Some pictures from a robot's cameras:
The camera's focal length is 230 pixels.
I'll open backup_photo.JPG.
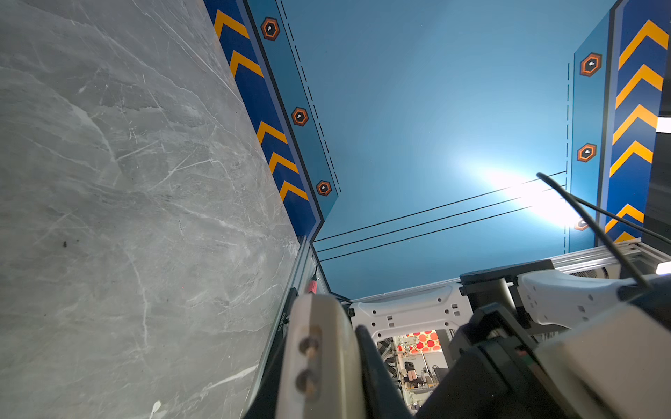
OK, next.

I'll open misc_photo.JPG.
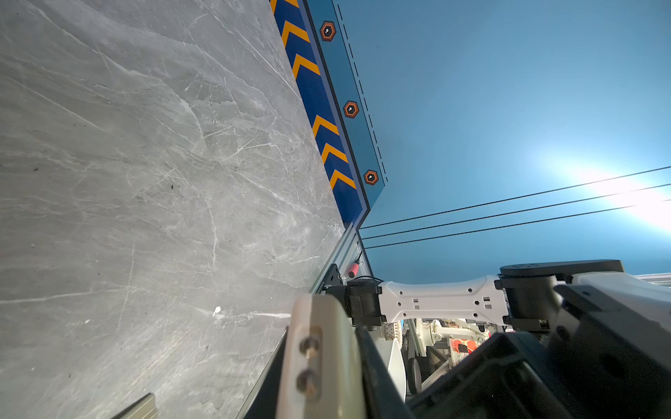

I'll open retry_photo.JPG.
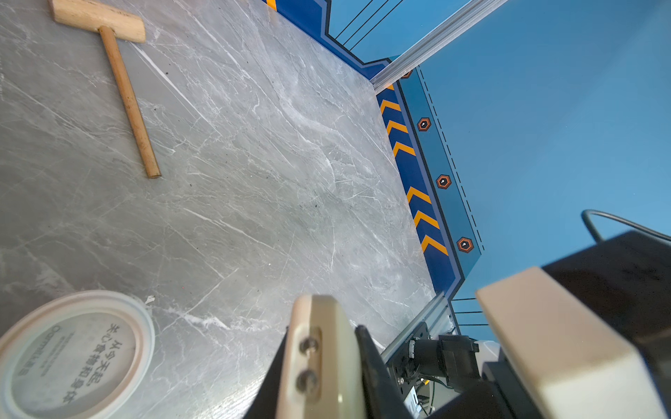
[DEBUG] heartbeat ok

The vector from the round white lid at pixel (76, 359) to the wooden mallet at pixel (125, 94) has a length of 228 millimeters.
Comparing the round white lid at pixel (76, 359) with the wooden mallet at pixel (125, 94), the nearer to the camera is the round white lid.
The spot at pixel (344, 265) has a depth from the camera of 444 millimeters.
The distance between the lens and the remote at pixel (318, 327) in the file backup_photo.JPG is 66 millimeters.
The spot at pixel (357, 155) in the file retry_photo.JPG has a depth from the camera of 606 millimeters.
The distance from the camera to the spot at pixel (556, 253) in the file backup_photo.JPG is 714 millimeters.
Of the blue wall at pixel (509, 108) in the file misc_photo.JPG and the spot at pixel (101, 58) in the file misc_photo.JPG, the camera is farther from the blue wall at pixel (509, 108) in the file misc_photo.JPG.
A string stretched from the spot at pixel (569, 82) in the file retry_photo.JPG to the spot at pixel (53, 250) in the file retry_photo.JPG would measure 966 millimeters.
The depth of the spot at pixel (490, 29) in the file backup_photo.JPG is 532 millimeters.
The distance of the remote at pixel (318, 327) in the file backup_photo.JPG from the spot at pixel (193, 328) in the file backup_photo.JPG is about 280 millimeters.
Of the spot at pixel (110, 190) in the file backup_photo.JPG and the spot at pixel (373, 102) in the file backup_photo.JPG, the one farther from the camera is the spot at pixel (373, 102) in the file backup_photo.JPG.
